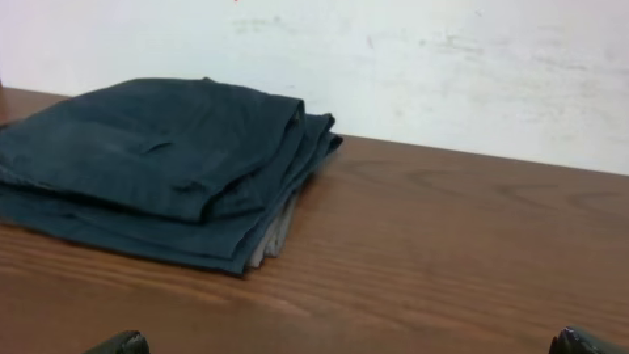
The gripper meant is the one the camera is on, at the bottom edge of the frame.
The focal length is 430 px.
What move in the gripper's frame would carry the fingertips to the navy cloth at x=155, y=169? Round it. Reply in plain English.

The hand-frame displacement from the fingertips to the navy cloth at x=155, y=169 is 16 centimetres to the left, 6 centimetres down and 26 centimetres forward.

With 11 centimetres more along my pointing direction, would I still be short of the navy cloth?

yep

